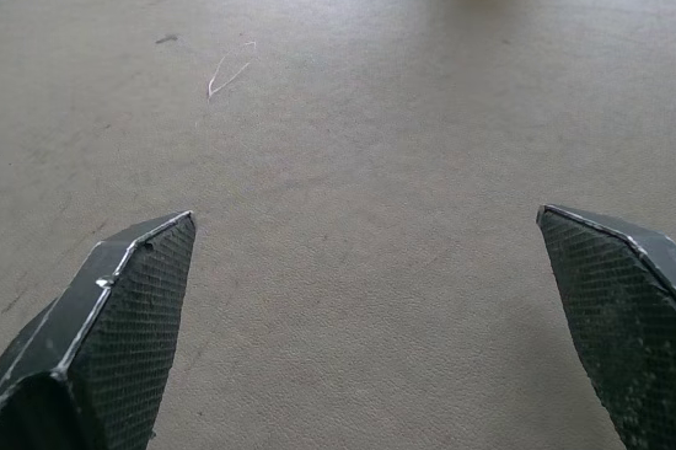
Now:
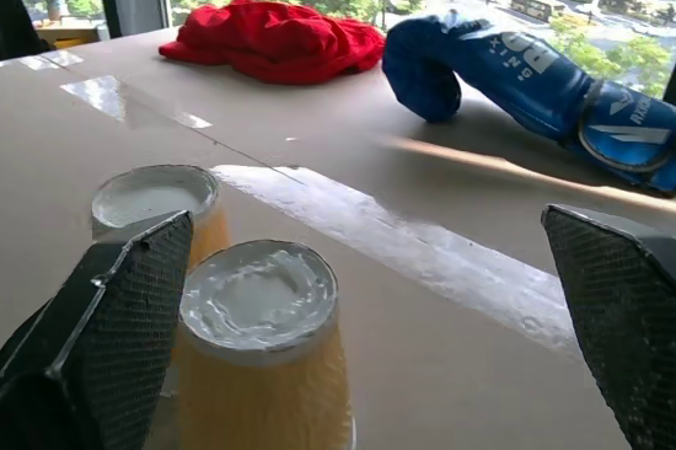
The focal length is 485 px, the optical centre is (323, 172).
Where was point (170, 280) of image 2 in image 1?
on the gripper
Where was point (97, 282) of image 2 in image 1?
on the gripper
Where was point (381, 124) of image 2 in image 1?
out of view
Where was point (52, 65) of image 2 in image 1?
out of view
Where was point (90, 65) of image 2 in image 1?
out of view
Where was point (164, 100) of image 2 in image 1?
out of view
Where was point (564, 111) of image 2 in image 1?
out of view
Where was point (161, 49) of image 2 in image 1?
out of view
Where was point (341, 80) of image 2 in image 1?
out of view
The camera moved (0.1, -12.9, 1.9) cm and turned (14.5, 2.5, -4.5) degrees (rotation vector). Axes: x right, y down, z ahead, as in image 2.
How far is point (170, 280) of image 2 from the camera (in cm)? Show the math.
In image 1: it moves with the camera, so can't triangulate
Estimated depth ~ 8.9 cm
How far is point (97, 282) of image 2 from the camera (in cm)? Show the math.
In image 1: it moves with the camera, so can't triangulate
Estimated depth ~ 6.8 cm
